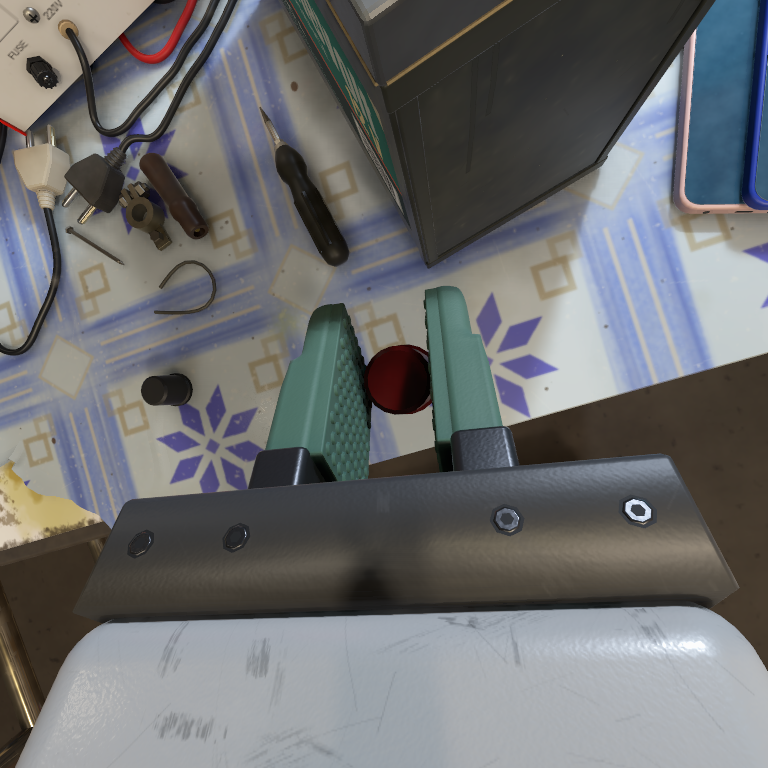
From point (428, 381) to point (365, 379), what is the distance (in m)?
0.02

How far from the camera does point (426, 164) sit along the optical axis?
151mm

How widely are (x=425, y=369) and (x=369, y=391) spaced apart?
0.02 meters

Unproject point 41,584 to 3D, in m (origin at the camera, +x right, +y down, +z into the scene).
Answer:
(-0.998, 0.584, 1.193)

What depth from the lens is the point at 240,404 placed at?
30.3cm

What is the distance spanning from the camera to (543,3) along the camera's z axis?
0.10m

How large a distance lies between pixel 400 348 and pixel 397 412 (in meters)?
0.02

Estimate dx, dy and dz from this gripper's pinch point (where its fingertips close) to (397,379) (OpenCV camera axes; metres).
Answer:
(0.000, 0.012, -0.008)

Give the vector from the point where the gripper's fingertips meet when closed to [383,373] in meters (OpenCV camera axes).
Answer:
(-0.004, 0.010, -0.008)

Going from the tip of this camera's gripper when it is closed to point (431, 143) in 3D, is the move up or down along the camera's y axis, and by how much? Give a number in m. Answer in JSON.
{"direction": "up", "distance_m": 0.069}

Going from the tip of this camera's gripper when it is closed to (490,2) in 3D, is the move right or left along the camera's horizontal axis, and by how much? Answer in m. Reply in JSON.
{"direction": "right", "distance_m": 0.020}

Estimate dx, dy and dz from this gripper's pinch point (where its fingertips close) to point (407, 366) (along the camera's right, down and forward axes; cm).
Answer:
(0.3, 0.8, -0.9)

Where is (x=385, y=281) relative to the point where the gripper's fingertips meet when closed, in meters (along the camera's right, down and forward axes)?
(-0.003, -0.058, 0.152)

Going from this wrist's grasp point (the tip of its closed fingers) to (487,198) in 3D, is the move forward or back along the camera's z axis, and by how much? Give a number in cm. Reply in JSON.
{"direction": "forward", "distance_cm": 8.4}

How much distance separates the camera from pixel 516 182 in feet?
0.70

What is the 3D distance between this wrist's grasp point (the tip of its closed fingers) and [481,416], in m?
0.06

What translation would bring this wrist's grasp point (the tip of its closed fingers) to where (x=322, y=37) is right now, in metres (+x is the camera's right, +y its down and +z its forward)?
(-0.029, -0.131, 0.039)

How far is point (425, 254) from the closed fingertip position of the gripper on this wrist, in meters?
0.14

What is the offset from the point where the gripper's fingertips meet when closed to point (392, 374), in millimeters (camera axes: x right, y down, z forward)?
(-1, 10, -8)

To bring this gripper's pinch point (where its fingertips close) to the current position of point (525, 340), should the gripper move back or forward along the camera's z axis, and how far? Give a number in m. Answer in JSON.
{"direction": "forward", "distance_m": 0.138}
